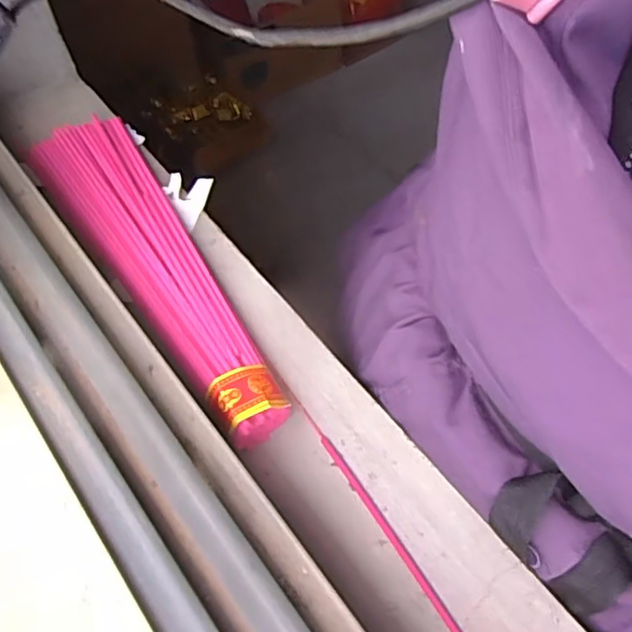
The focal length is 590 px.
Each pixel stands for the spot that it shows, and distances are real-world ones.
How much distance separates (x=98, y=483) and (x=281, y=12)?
184.5cm

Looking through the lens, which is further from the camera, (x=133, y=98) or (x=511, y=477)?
(x=133, y=98)

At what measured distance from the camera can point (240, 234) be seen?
1.68m

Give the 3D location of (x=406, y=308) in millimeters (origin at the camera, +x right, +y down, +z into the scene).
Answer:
(54, -4, 351)

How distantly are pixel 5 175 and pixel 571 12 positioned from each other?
0.39 m

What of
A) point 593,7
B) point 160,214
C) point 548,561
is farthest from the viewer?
point 160,214

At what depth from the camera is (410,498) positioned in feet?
1.09

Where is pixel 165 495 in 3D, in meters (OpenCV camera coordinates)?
(-0.078, 0.093, 0.306)

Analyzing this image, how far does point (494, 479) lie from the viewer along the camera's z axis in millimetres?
298

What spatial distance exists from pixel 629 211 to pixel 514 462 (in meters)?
0.18

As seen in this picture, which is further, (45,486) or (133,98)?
(133,98)

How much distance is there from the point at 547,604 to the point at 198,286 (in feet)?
0.90

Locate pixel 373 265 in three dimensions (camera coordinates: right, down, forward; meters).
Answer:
(0.040, -0.036, 0.411)

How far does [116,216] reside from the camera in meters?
0.43

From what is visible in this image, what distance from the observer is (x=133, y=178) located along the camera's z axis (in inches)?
17.89

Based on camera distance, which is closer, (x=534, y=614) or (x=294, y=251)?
(x=534, y=614)

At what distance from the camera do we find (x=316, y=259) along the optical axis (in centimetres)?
169.2

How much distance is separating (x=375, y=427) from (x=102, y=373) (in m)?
0.17

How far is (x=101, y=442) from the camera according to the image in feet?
1.06

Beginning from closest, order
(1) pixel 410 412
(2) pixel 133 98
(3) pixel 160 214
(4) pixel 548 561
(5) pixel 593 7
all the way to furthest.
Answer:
(5) pixel 593 7
(4) pixel 548 561
(1) pixel 410 412
(3) pixel 160 214
(2) pixel 133 98

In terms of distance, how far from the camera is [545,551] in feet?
0.97

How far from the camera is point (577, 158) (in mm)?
147

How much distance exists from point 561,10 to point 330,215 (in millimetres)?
1589
